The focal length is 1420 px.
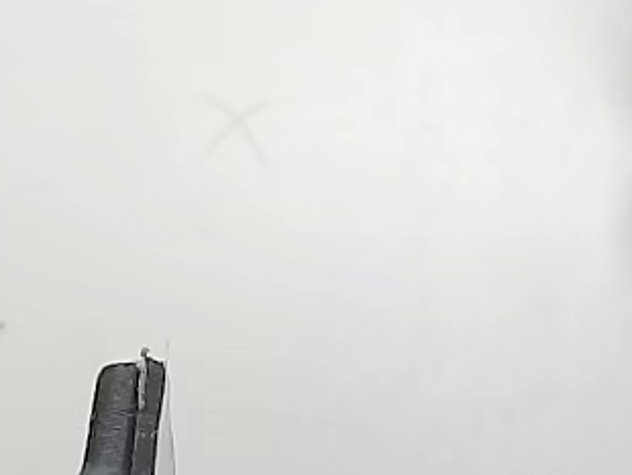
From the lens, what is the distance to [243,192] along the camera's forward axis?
0.23 meters

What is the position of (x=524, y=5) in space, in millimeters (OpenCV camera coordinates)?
(38, -42, 252)

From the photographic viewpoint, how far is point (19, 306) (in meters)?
0.22

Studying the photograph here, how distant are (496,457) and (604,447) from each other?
1.8cm

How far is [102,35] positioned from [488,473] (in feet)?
0.33

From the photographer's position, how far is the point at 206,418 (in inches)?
8.68

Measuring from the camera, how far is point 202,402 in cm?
22.1

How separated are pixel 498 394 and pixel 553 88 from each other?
0.187 feet

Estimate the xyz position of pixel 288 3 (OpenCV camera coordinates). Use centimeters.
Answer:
(-0.5, -4.1, 24.8)

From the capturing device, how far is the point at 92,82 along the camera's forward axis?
0.784 feet

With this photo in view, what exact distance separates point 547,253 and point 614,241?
0.01 m

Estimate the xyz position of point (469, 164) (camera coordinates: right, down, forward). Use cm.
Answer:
(2.6, -1.2, 24.0)

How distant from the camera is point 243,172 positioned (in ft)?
0.77

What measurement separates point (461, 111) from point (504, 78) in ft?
0.03

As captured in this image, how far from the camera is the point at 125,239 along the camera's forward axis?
23.0 cm

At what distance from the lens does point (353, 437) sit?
22.2 centimetres

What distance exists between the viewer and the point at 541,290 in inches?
9.17
